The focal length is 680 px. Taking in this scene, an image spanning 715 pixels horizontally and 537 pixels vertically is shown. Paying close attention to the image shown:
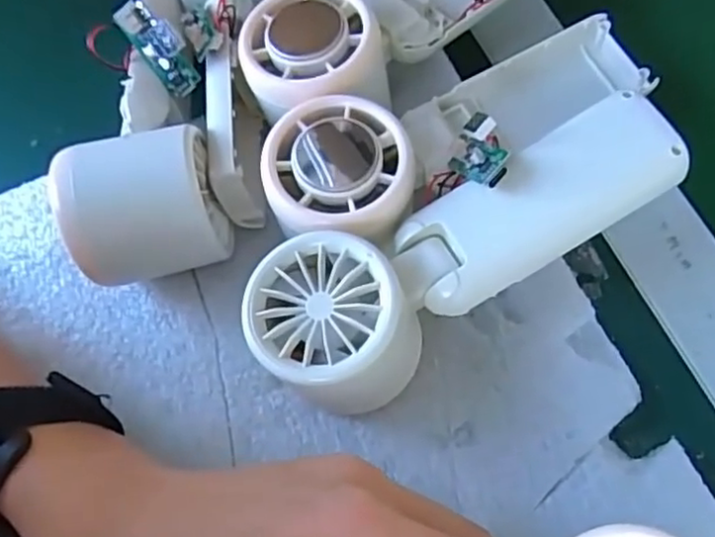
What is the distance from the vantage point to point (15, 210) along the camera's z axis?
0.328 meters

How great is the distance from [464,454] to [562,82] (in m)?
0.170

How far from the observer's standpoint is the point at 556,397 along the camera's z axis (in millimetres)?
252

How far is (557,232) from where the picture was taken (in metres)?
0.239

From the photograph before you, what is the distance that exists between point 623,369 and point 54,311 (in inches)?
9.50

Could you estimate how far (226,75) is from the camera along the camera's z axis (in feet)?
0.944

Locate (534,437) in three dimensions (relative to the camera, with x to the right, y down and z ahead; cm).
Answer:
(6.7, 6.4, 24.7)

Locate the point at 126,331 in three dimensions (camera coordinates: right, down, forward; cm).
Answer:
(-9.8, 2.8, 29.2)

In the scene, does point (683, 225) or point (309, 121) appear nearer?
point (309, 121)

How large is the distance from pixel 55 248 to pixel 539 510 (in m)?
0.237

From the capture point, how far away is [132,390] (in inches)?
11.04

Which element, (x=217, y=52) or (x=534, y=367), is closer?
(x=534, y=367)

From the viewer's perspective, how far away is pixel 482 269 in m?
0.236

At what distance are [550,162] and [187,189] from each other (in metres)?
0.136

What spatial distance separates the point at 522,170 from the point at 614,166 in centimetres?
3.3

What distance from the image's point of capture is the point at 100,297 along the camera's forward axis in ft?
0.990

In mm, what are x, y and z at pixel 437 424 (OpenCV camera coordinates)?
(31, 61, 258)

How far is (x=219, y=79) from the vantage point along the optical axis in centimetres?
28.9

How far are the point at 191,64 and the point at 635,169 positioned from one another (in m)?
0.184

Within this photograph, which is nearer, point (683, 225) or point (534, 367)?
point (534, 367)

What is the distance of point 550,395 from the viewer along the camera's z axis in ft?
0.831
